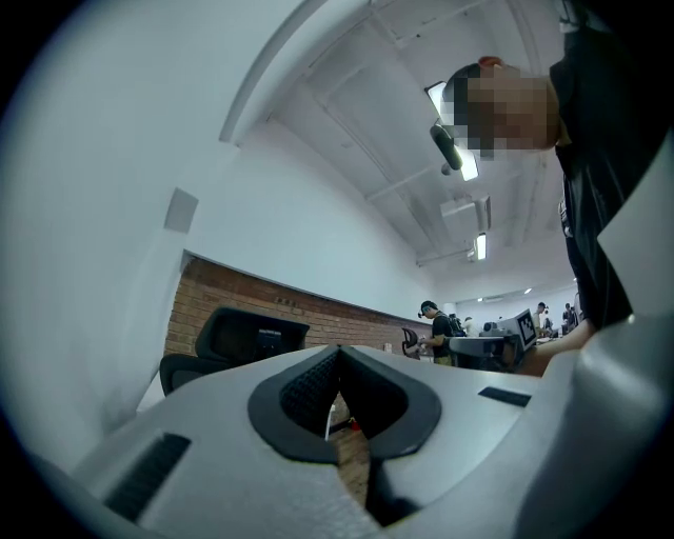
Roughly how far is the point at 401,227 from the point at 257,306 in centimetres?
300.8

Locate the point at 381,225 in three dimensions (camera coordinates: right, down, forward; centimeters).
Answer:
(76.1, -71.6, 274.2)

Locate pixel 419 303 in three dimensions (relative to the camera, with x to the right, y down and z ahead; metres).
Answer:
(1.886, 0.891, 3.446)

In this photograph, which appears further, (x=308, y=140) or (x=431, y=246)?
(x=431, y=246)

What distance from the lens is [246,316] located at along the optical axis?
0.400 m

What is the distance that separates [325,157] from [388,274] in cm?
199.0

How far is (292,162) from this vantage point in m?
1.496

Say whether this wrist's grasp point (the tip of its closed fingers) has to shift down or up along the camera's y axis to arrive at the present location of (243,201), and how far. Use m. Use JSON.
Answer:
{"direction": "up", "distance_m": 0.542}

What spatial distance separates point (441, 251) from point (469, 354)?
4365 millimetres

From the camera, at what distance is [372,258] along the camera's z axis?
2.266 m

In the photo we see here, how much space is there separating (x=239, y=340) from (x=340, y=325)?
54.57 inches

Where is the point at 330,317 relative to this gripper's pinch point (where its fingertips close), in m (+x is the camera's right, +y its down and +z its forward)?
(-0.099, 0.476, 1.472)

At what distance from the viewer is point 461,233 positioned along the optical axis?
2401 mm

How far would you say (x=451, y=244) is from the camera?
11.564 feet

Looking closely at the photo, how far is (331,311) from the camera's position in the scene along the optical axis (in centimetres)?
161.4

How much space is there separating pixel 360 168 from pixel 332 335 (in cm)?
219.2

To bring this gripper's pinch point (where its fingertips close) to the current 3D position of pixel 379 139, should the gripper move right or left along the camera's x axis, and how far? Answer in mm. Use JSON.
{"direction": "right", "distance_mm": 528}

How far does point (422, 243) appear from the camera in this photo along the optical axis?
11.657 ft

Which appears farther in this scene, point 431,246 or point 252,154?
point 431,246

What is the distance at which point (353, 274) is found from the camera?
188.4 cm

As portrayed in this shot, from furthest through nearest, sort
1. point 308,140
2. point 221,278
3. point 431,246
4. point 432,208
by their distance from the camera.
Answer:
point 431,246 > point 432,208 > point 308,140 > point 221,278

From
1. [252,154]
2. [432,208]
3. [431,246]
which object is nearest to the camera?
[252,154]

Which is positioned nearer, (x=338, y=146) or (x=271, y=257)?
(x=271, y=257)

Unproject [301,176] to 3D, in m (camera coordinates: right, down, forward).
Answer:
(-0.403, -0.968, 1.562)

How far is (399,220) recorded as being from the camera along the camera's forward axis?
296.2 centimetres

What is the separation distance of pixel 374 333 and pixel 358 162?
2.378 metres

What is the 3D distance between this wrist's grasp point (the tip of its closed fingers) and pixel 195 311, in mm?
1161
